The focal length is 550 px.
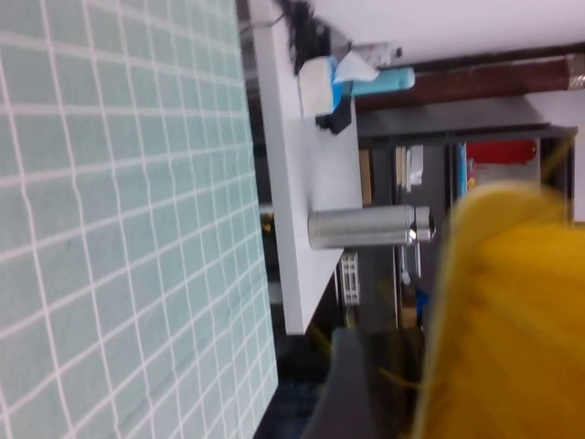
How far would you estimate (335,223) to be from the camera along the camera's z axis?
1.064 meters

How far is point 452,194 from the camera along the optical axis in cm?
260.4

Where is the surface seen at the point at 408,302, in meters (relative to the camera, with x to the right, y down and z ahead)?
(0.576, 0.364, 2.681)

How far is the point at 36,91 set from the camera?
0.328 meters

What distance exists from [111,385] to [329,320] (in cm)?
207.5

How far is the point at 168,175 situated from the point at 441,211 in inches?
90.85

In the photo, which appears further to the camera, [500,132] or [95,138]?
[500,132]

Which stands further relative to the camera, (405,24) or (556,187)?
(556,187)

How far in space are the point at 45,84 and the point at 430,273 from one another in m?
2.489

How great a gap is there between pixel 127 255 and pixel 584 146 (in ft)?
8.623

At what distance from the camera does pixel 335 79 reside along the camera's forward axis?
3.624 ft

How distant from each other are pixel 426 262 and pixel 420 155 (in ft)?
1.676

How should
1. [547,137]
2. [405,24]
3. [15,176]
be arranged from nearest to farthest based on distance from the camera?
[15,176]
[405,24]
[547,137]

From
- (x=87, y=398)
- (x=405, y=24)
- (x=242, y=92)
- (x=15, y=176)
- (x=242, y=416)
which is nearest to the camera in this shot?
(x=15, y=176)

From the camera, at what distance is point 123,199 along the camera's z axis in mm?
414

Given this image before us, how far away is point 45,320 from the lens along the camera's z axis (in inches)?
12.70

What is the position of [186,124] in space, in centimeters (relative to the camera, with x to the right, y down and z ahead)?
(-9.9, -9.9, 53.5)

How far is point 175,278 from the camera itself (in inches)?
19.25

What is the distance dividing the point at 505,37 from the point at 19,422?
70.38 inches

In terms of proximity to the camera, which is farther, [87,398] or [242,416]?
[242,416]

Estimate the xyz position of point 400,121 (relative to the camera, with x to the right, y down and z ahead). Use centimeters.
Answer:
(55.3, -52.6, 274.2)

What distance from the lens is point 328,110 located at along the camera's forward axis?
110.3 cm

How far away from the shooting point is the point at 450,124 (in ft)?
8.834
